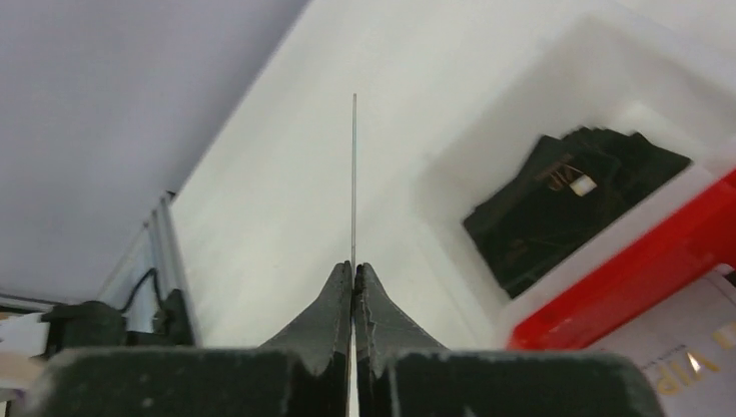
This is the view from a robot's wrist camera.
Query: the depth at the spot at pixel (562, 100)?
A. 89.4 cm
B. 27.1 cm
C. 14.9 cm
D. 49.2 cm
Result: B
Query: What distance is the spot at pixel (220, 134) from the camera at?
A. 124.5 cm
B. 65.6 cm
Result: B
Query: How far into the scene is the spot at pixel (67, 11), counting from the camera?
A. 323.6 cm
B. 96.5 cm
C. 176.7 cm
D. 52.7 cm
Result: D
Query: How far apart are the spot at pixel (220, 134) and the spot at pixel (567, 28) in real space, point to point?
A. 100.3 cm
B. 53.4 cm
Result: B
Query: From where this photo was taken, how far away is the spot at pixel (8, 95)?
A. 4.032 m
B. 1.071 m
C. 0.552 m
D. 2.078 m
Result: C
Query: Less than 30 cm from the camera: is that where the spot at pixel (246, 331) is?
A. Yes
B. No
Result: B
